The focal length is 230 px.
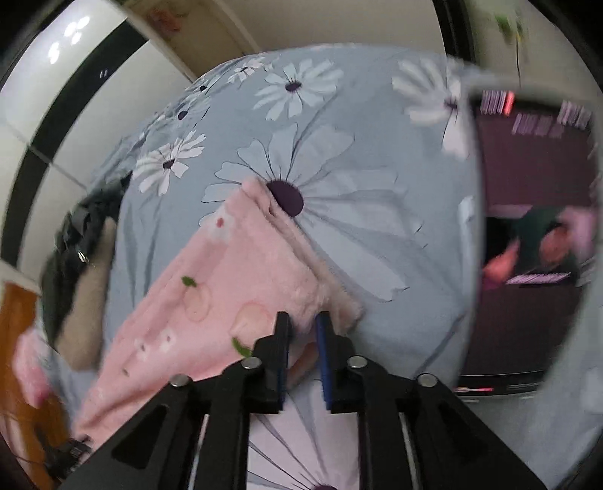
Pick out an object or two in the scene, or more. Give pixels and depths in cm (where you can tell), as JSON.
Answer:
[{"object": "daisy-print bedcover", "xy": [358, 169], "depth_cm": 18.6}, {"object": "pink fleece garment", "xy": [226, 286], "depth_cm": 17.7}, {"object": "lit screen", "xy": [534, 245]}]

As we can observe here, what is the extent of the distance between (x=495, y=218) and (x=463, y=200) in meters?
0.029

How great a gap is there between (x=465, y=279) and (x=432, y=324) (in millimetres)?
37

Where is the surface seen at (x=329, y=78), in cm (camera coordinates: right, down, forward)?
(4.4, -26.0, 25.9)

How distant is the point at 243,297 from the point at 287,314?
54 mm

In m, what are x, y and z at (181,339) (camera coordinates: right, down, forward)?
(-0.105, 0.072, 0.178)

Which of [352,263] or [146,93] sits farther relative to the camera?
[146,93]

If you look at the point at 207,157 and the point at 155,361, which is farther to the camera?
the point at 207,157

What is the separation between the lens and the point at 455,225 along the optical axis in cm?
13.4

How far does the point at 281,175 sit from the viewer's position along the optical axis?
8.81 inches

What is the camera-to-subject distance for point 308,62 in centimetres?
31.9

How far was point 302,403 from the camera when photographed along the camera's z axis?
0.451 feet

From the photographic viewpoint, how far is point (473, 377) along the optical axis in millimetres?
95

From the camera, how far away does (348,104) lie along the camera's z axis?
218mm

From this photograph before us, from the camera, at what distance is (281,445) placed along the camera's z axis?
129 millimetres

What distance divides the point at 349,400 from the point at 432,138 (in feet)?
0.688

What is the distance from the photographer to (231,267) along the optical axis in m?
0.181

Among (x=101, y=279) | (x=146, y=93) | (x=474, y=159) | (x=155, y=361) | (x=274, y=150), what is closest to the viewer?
(x=474, y=159)
